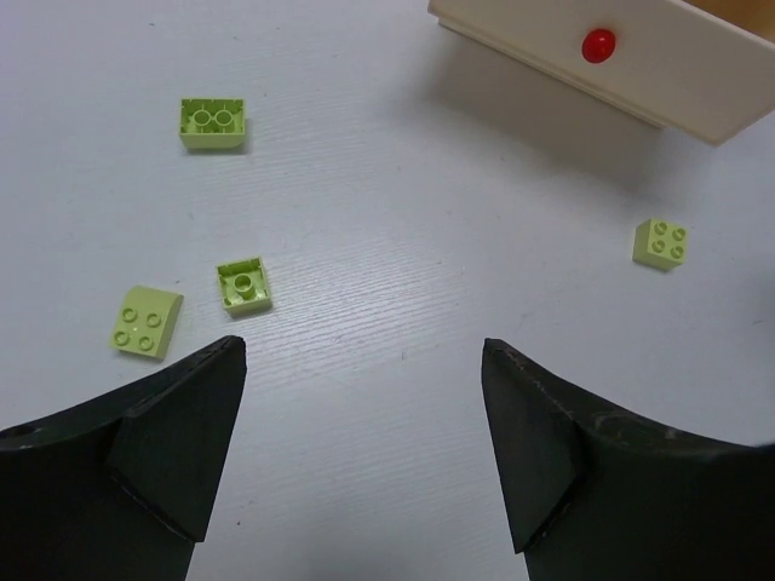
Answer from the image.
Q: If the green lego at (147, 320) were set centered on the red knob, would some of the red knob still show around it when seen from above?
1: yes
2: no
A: 2
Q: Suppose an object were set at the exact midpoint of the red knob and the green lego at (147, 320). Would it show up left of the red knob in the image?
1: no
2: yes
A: 2
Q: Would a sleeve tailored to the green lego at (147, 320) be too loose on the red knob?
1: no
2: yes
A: 2
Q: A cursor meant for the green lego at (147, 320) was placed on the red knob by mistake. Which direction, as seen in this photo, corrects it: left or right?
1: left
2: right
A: 1
